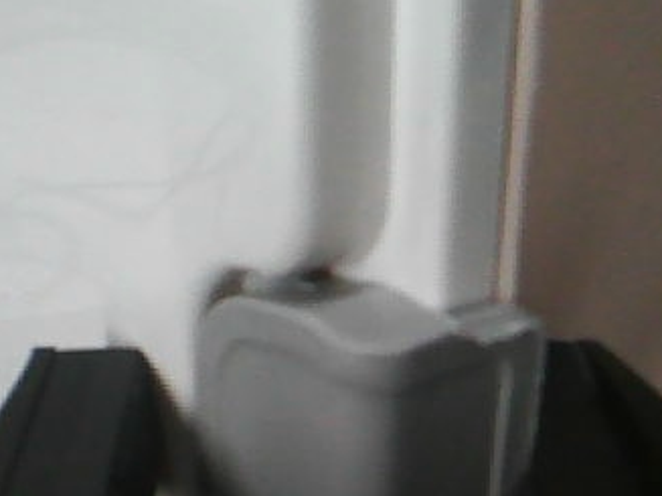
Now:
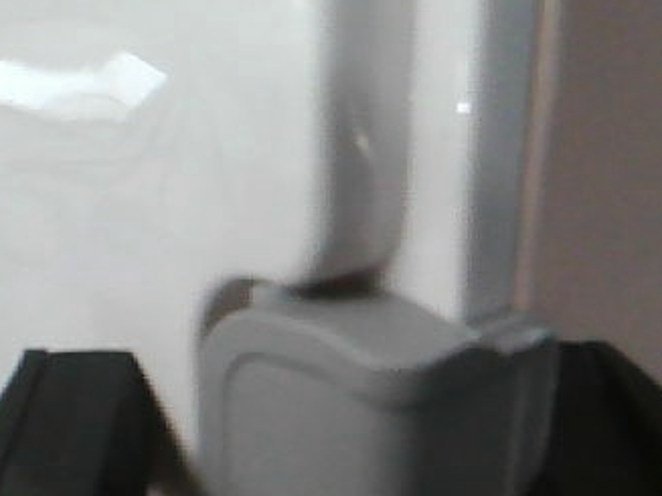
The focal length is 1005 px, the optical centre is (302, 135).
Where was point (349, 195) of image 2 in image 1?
[325, 178]
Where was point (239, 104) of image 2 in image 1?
[221, 90]
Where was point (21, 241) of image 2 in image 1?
[17, 232]
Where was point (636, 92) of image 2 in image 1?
[608, 81]
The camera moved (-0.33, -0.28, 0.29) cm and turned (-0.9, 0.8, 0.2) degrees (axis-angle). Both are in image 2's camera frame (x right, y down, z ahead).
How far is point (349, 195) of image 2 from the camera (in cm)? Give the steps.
Same point in image 1: (325, 178)
Lens distortion: small
Without the rotation = (325, 178) rotated by (0.9, -0.8, -0.2) degrees = (311, 162)
Parallax in x = 311 - 349 = -38 px
Pixels from centre = 311 - 302 = 9 px
Depth = (focal length * move right - pixels from centre * move ahead) / parallax = (1005 * (-0.33) - 9 * 0.29) / (-38) = (-331.65 - 2.61) / (-38) = -334.26 / (-38) = 8.8 cm
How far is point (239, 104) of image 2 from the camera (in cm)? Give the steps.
Same point in image 1: (221, 90)
Lens distortion: small
Without the rotation = (221, 90) rotated by (0.9, -0.8, -0.2) degrees = (207, 74)
Parallax in x = 207 - 239 = -32 px
Pixels from centre = 207 - 302 = -95 px
Depth = (focal length * move right - pixels from centre * move ahead) / parallax = (1005 * (-0.33) - (-95) * 0.29) / (-32) = (-331.65 - (-27.55)) / (-32) = -304.1 / (-32) = 9.5 cm
